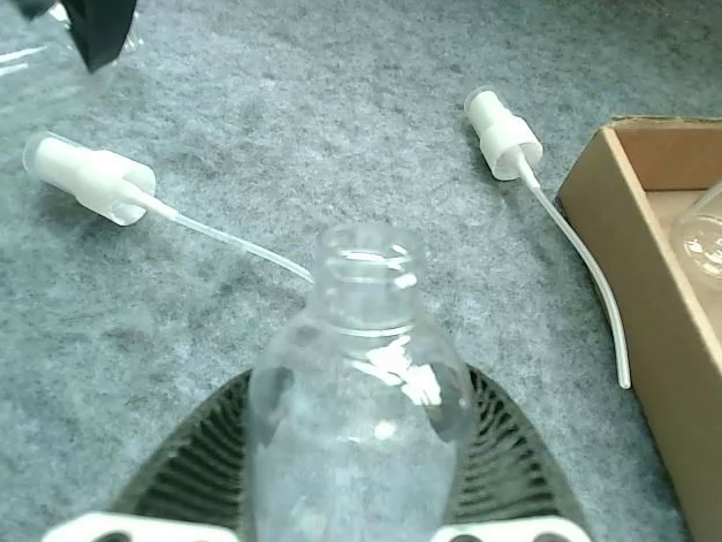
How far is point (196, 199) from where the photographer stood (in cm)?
20.8

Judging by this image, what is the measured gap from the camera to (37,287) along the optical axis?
0.595ft

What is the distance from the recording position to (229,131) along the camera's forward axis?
227 millimetres

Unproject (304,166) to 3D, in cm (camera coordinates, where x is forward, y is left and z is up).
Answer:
(22.3, 2.4, 4.5)

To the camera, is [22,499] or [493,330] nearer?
[22,499]

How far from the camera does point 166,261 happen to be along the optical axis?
192mm

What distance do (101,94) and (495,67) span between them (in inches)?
7.54

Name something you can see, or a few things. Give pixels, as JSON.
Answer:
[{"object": "uncapped bottle", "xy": [361, 375]}]

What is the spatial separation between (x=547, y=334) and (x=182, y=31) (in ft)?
0.72

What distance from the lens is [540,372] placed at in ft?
0.62

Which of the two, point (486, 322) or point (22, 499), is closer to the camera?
point (22, 499)

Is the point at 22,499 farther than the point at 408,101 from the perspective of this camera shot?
No

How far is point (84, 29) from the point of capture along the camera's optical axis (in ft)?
0.45

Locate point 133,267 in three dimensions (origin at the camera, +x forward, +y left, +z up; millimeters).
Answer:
(190, 82, 1)

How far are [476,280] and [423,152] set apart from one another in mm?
68

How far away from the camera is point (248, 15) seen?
0.27 m

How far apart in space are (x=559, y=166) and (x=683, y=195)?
61 millimetres

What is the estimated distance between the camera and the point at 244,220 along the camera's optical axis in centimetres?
20.6
